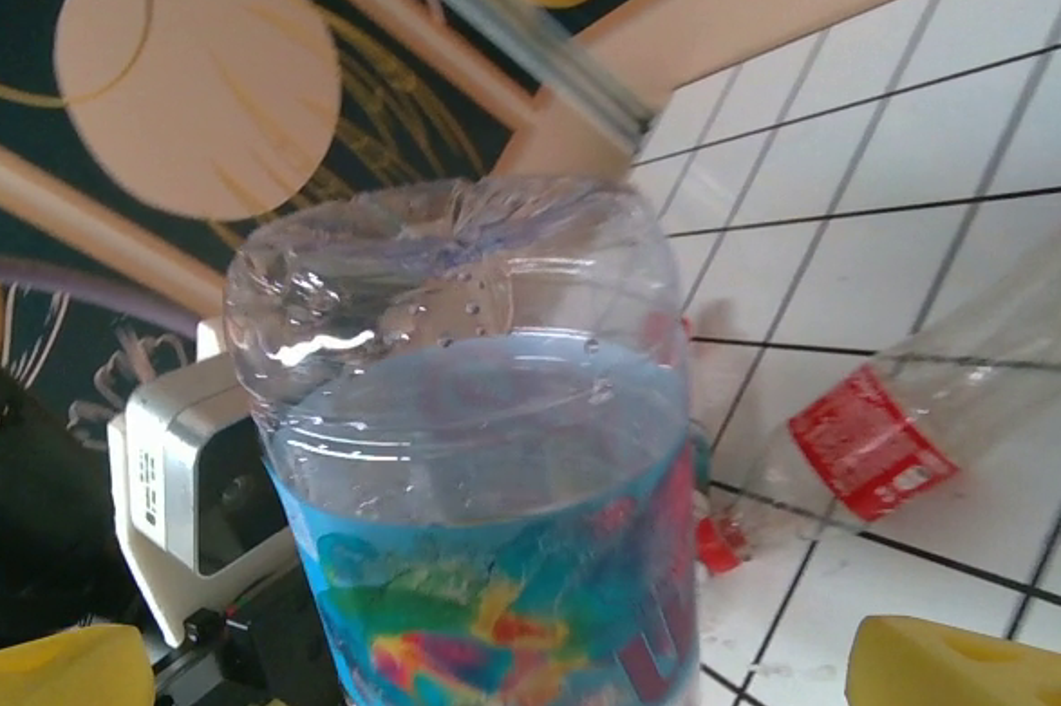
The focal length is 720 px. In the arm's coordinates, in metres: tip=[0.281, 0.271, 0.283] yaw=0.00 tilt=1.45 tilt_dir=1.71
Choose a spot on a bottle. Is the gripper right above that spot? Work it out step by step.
Bottle: at (460, 353)
Spot straight below the gripper: below the picture
Gap right in the picture ≈ 0.018 m
Gap up in the picture ≈ 0.032 m
Picture right, in the arm's axes = (cos(yaw), sin(yaw)) = (cos(0.00), sin(0.00)) = (1.000, 0.000)
Picture up, in the arm's axes = (-sin(yaw), cos(yaw)) = (0.000, 1.000)
Move = gap right × picture right + gap up × picture up = 0.018 × (1.000, 0.000) + 0.032 × (0.000, 1.000) = (0.018, 0.032) m
New position = tip + move = (0.281, 0.271) + (0.018, 0.032) = (0.299, 0.303) m
Length of the move = √(0.018² + 0.032²) = 0.037 m
Lined up (within 0.02 m)? 0.037 ≥ 0.02, so no
